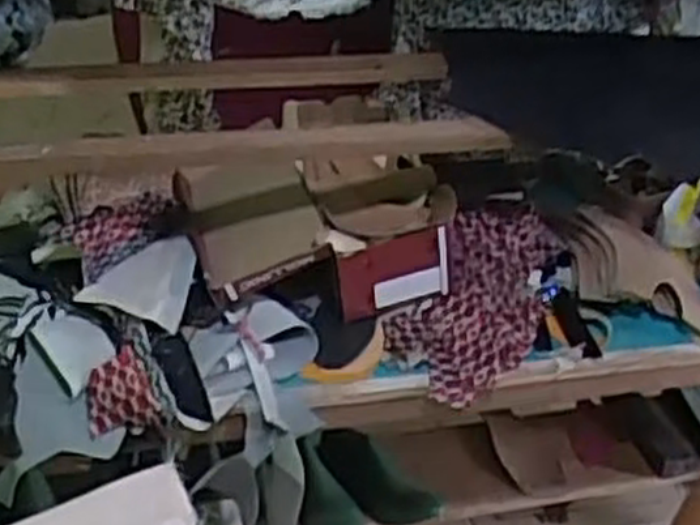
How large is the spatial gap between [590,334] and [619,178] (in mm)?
235

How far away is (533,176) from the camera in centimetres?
144.1

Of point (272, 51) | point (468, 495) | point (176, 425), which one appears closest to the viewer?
point (176, 425)

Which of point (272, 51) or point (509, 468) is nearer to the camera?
point (272, 51)

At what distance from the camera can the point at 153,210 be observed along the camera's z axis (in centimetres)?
122.6

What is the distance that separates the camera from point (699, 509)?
466 millimetres

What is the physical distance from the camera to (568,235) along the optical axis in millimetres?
1244

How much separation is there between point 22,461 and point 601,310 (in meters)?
0.657

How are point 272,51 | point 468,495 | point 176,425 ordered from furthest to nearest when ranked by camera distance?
1. point 468,495
2. point 272,51
3. point 176,425

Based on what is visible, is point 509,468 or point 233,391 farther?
point 509,468

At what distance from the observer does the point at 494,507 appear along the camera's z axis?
1.463 metres

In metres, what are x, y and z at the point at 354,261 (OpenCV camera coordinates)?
(0.005, -0.002, 1.131)

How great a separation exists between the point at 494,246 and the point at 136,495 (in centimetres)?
55.1

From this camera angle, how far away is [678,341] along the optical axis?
1210mm

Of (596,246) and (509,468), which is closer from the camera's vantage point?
(596,246)

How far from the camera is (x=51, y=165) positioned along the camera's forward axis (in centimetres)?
104.2

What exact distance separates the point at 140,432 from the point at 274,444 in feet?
0.488

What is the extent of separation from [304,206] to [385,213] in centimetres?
9.3

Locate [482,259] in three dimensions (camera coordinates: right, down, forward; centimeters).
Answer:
(15.5, -0.5, 121.2)

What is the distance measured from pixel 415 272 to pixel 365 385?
140 mm

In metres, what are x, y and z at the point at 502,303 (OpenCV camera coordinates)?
(0.172, 0.045, 1.178)

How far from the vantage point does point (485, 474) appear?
1466 millimetres

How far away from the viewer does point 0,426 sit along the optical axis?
100.2 centimetres
